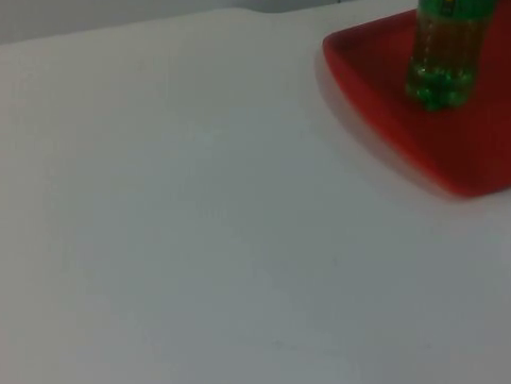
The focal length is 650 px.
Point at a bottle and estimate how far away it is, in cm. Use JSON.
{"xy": [453, 15], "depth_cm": 53.9}
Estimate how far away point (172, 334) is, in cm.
46.3
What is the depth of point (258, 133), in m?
0.61
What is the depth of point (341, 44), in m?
0.67
